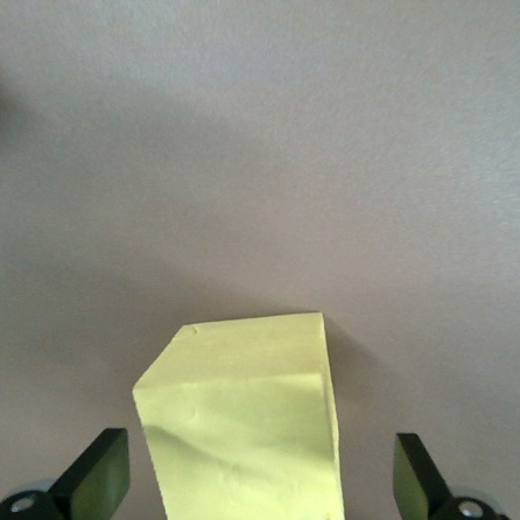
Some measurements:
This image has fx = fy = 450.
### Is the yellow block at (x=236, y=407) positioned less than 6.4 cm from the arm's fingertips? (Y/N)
Y

